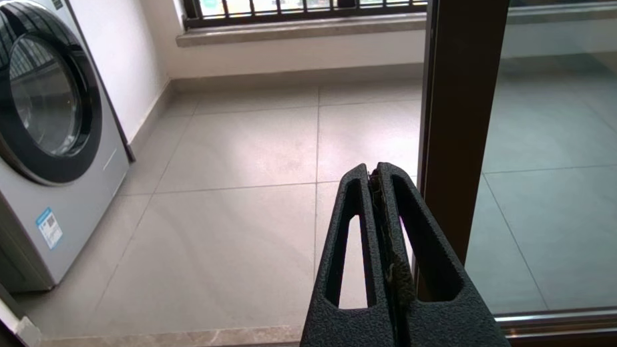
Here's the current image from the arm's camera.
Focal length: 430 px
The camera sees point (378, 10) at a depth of 1.804m.
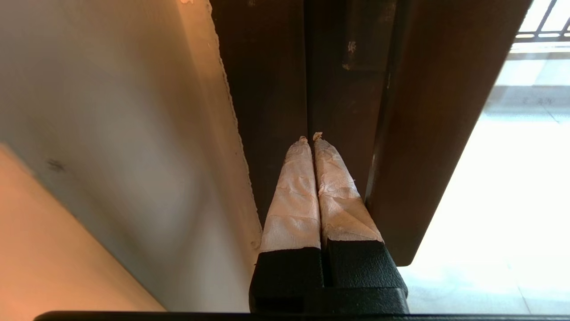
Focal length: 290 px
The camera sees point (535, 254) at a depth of 1.001m.
